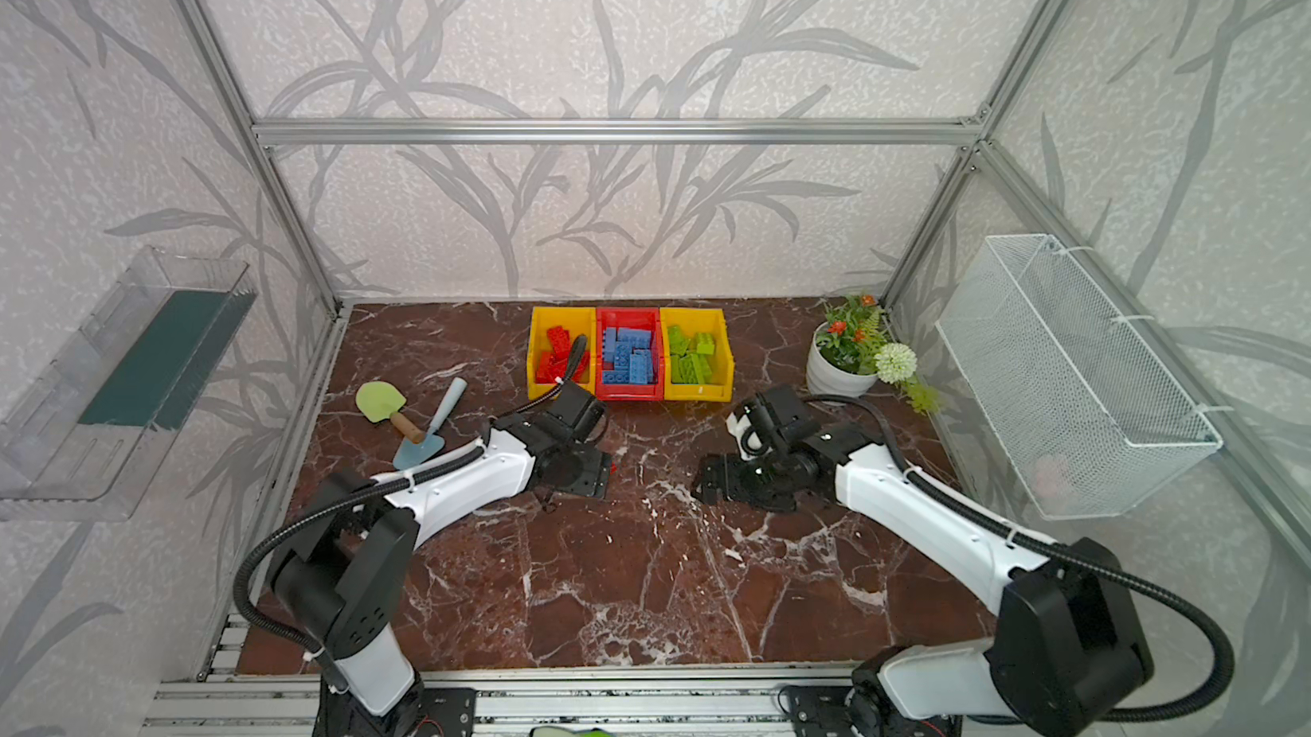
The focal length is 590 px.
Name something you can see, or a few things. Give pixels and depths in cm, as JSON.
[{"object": "blue lego", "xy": [628, 349], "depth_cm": 111.2}, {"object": "green toy spade", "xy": [377, 401], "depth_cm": 107.4}, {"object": "teal toy trowel", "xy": [455, 388], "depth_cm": 106.0}, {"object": "white potted flower plant", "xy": [852, 349], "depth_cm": 96.3}]
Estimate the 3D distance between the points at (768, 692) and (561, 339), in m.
0.654
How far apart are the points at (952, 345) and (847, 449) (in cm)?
43.1
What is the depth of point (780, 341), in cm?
116.7
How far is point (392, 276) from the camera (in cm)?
122.2
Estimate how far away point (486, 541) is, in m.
0.907
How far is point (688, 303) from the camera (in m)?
1.233
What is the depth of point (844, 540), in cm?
90.8
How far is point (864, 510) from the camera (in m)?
0.578
